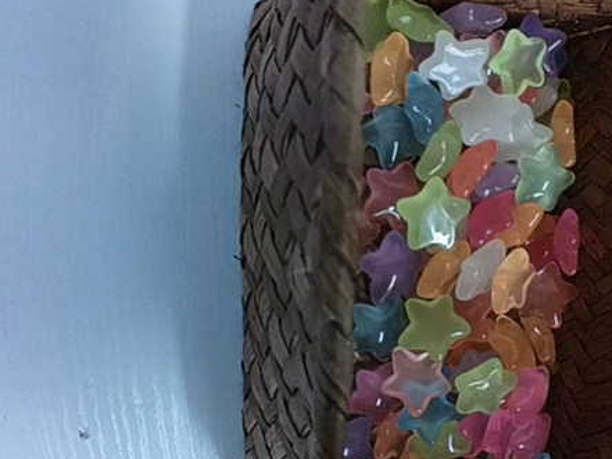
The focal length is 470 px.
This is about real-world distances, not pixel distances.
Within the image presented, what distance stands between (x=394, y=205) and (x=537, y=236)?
0.05m

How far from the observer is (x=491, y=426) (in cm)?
13.7

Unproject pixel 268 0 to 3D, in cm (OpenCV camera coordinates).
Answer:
(-1.0, -5.7, 10.9)

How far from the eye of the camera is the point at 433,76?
0.13 metres

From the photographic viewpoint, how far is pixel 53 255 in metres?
0.12

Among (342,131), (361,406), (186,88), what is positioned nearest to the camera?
(342,131)

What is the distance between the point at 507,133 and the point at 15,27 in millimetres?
143

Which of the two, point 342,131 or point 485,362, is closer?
point 342,131

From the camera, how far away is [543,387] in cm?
13.6

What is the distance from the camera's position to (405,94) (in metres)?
0.13

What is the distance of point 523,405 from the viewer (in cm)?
13.5

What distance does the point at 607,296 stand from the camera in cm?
12.3

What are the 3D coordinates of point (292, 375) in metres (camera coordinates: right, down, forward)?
(-0.003, 0.029, 0.090)

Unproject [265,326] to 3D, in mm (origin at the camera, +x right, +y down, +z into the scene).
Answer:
(-10, 23, 111)

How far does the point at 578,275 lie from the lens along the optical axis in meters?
0.14

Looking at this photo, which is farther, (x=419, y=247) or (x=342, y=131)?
(x=419, y=247)

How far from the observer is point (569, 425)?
0.13m

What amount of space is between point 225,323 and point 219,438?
38 mm

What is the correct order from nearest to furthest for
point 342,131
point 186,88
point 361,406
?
point 342,131 → point 186,88 → point 361,406

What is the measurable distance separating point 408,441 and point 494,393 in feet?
0.10

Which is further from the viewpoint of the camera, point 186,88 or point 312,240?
point 186,88

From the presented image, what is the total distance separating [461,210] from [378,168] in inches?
1.07

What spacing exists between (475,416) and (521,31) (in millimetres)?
121
